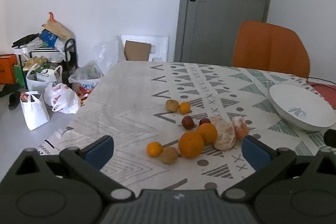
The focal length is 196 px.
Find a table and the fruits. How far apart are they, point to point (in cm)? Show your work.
Table: pixel (128, 99), depth ≈ 43.4 cm
Fruits: pixel (196, 133), depth ≈ 31.0 cm
Difference in the image plane ≈ 15.2 cm
Depth difference = 43.4 - 31.0 = 12.4 cm
Straight-line distance = sqrt(difference in the image plane^2 + depth difference^2) = sqrt(15.2^2 + 12.4^2) = 19.6 cm
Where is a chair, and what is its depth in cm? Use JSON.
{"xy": [270, 48], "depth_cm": 93.9}
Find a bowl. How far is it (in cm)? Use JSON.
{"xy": [302, 106], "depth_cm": 47.5}
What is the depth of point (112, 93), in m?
0.446
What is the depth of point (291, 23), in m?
1.380
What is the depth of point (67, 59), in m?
1.614
